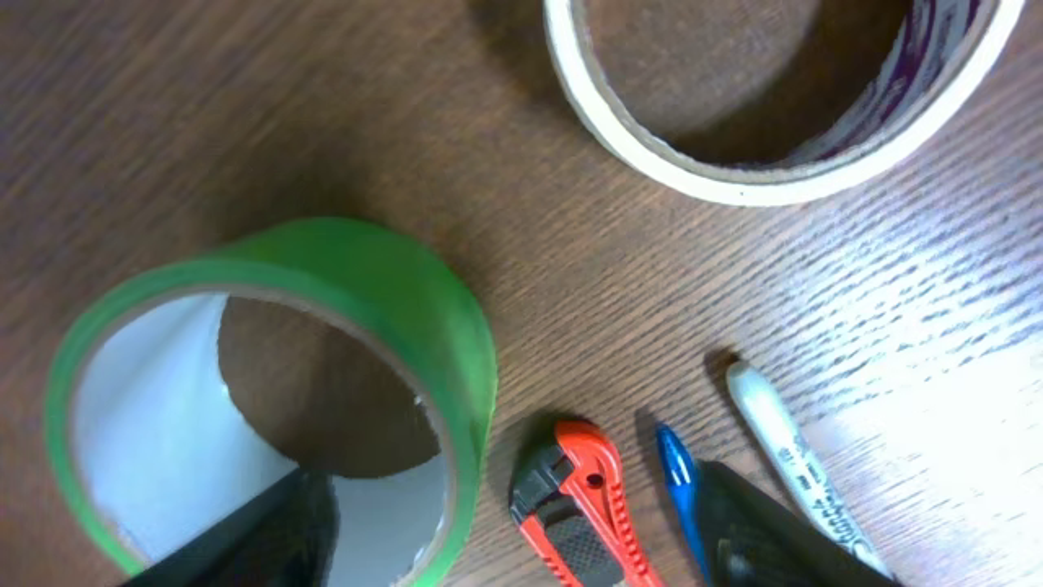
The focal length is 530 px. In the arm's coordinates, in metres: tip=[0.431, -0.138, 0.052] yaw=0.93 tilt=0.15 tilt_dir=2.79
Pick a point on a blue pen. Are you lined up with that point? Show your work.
Blue pen: at (678, 465)
Going straight down, the gripper lands at: (526, 352)
Offset right in the image ≈ 0.045 m
Offset up in the image ≈ -0.030 m
Image right, in the arm's axes = (cos(yaw), sin(yaw)) = (cos(0.93), sin(0.93)) = (0.598, 0.802)
Image up, in the arm's axes = (-sin(yaw), cos(yaw)) = (-0.802, 0.598)
Move = offset right * image right + offset up * image up = 0.045 * (0.598, 0.802) + (-0.030) * (-0.802, 0.598) = (0.051, 0.018) m
Goal = tip + move = (0.431, -0.138) + (0.051, 0.018) = (0.482, -0.120) m
Distance to move = sqrt(0.051^2 + 0.018^2) = 0.054 m
Lined up (within 0.02 m)? 0.054 >= 0.02, so no
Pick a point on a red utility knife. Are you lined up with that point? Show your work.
Red utility knife: at (571, 512)
Going straight down, the gripper lands at: (526, 352)
Offset right in the image ≈ 0.014 m
Offset up in the image ≈ -0.046 m
Image right, in the arm's axes = (cos(yaw), sin(yaw)) = (cos(0.93), sin(0.93)) = (0.598, 0.802)
Image up, in the arm's axes = (-sin(yaw), cos(yaw)) = (-0.802, 0.598)
Move = offset right * image right + offset up * image up = 0.014 * (0.598, 0.802) + (-0.046) * (-0.802, 0.598) = (0.045, -0.016) m
Goal = tip + move = (0.431, -0.138) + (0.045, -0.016) = (0.476, -0.154) m
Distance to move = sqrt(0.045^2 + (-0.016)^2) = 0.048 m
Lined up (within 0.02 m)? 0.048 >= 0.02, so no
